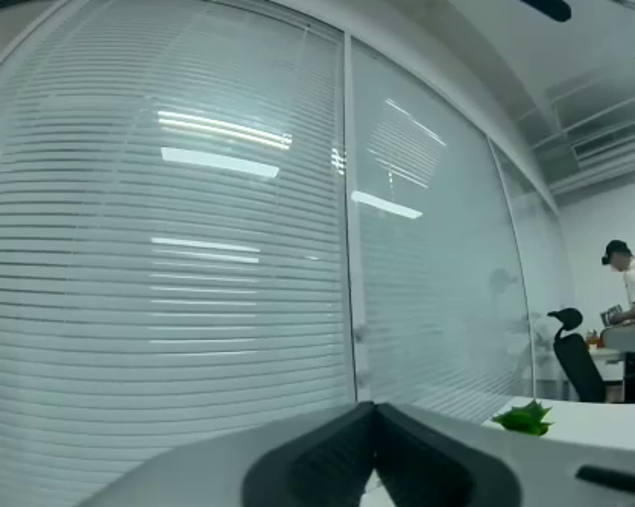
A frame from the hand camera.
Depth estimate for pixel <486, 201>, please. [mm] The distance from the camera to pixel <486, 201> is 907 mm.
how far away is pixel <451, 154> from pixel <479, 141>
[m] The distance of pixel <479, 141> from pixel <451, 154> is about 0.467 m.
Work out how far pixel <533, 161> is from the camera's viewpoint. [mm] The camera is separated from pixel <533, 161> by 1773 mm.
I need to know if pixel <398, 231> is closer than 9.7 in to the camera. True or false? False.
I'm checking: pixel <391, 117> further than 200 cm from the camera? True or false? False.
